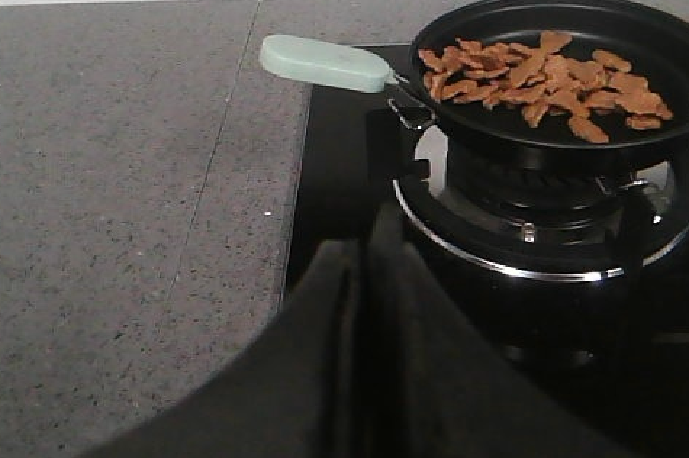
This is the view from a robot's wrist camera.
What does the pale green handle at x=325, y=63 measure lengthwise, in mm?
67 mm
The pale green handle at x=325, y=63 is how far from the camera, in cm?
34.2 cm
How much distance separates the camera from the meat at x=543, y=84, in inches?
15.1 in
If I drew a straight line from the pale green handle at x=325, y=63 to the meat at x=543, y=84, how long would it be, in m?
0.122 m
